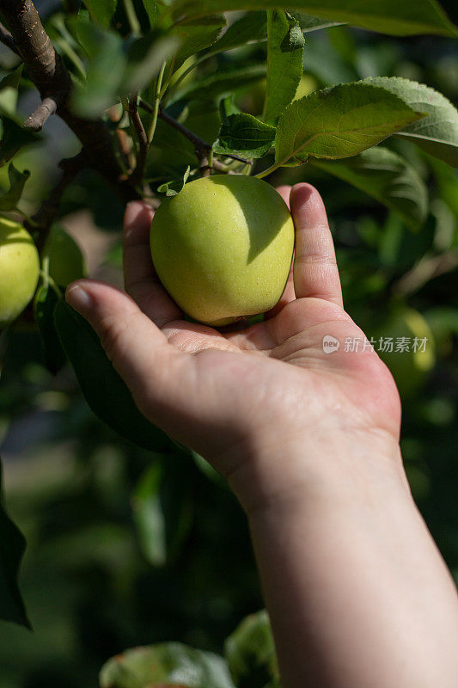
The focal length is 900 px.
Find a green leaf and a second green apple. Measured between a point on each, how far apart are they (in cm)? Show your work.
Green leaf: pixel (338, 123), depth ≈ 38.7 cm
Second green apple: pixel (222, 247), depth ≈ 40.8 cm
Gap in the image plane ≈ 7.1 cm
Depth gap = 40.8 − 38.7 = 2.1 cm
Straight-line distance = √(gap in the image plane² + depth gap²) = √(7.1² + 2.1²) = 7.4 cm
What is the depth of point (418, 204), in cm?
49.5
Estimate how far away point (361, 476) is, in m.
0.381
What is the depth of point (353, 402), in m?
0.400
